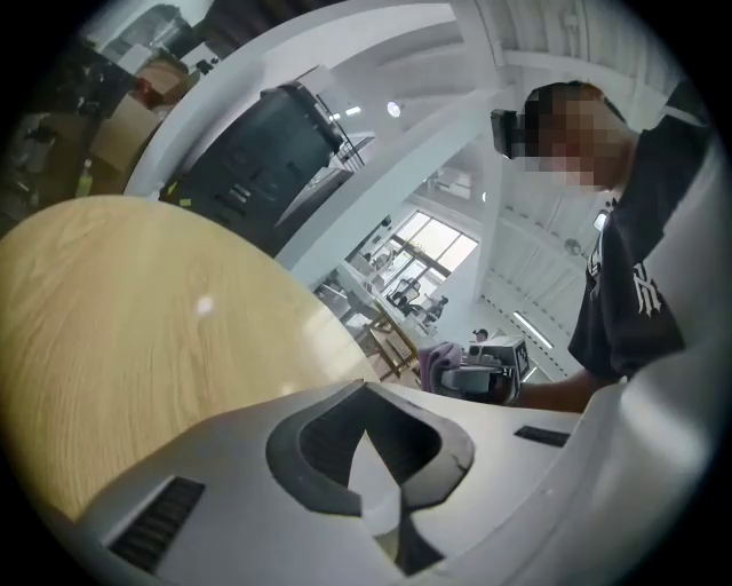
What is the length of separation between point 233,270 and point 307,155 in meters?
0.817

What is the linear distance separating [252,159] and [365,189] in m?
0.558

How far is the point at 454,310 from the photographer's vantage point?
4.512 meters

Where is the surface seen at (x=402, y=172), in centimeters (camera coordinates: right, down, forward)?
(17.6, -62.5, 76.9)

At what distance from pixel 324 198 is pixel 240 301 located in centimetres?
114.5

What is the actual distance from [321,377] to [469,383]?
18.1cm

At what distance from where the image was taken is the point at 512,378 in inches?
7.25

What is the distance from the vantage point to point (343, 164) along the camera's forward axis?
502.2 centimetres

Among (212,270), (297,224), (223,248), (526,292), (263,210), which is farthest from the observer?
(526,292)

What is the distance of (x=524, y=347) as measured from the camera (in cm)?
20.7

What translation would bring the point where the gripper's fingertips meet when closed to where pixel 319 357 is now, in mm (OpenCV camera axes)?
(-76, 37, 122)

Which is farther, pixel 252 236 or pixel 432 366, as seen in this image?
pixel 252 236

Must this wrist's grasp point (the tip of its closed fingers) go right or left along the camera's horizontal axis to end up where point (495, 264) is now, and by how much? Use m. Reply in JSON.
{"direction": "right", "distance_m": 2.623}

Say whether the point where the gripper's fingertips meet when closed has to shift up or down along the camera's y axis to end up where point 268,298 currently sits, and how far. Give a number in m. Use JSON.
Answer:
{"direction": "up", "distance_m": 0.047}

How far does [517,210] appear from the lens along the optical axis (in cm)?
169.6

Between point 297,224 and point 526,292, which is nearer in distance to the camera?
point 297,224

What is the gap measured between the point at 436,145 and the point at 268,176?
0.907 metres

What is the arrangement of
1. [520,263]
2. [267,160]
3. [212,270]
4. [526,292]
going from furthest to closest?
[526,292], [520,263], [267,160], [212,270]

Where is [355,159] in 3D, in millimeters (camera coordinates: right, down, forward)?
(-420, -4534, 4957)

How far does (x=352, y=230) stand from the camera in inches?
33.24

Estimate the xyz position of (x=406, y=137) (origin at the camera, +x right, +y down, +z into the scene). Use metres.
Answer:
(0.228, -0.917, 0.797)

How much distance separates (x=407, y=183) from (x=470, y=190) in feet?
16.914

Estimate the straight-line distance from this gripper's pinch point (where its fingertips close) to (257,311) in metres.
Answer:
0.179

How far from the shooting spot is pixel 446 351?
0.678 feet

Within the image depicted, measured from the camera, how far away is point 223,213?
65.4cm

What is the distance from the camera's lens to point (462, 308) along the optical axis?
14.510 feet

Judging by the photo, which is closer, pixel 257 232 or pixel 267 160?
pixel 267 160
